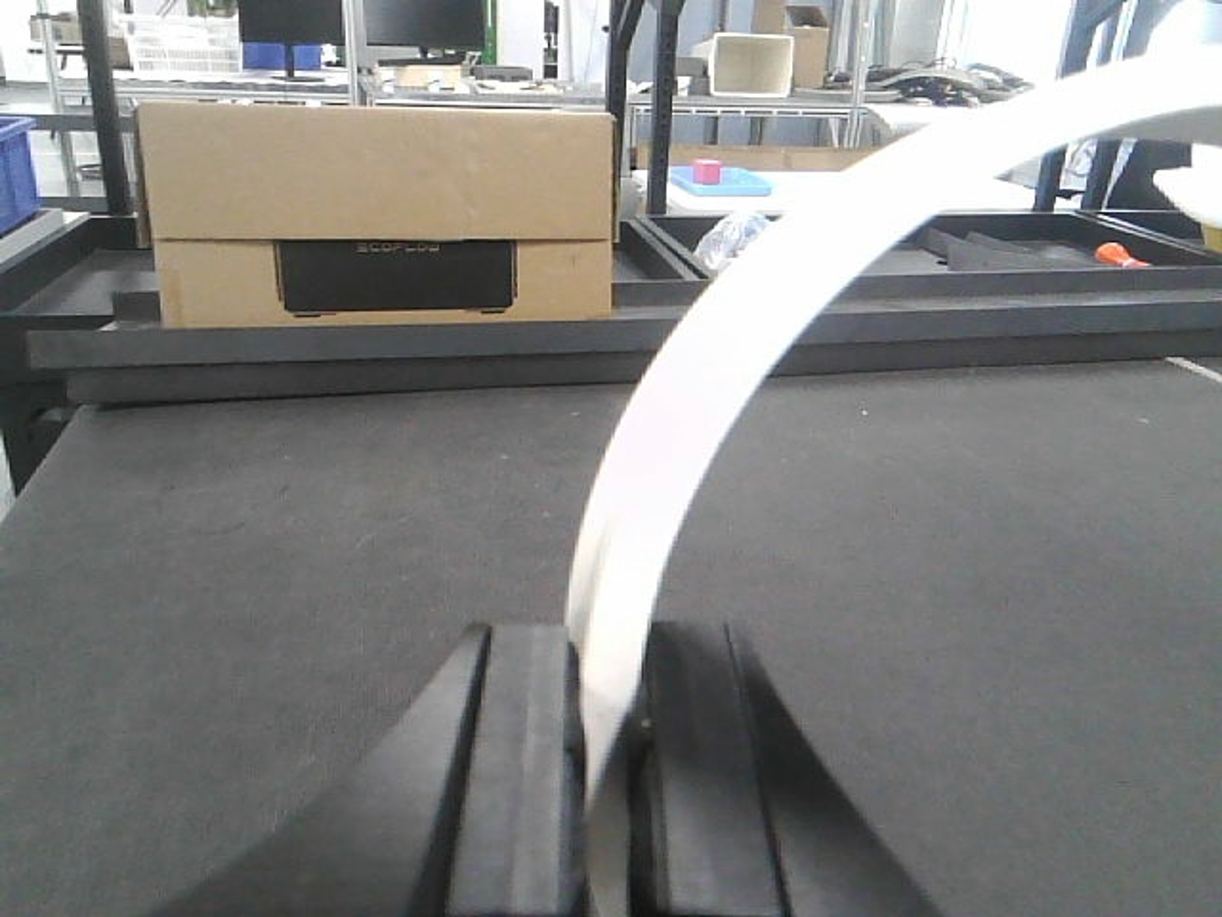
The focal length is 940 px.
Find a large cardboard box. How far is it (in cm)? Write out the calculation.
Pixel: (294, 214)
Edges: (149, 216), (609, 208)
Size in pixels = sqrt((609 - 149)**2 + (216 - 208)**2) = 460 px
Actual size ~ 44.3 cm
Distance = focal length * actual size / size in pixels = 940 * 44.3 / 460 = 90.5 cm
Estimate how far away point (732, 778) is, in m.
0.079
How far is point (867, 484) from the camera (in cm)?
83.7
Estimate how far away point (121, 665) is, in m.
0.583
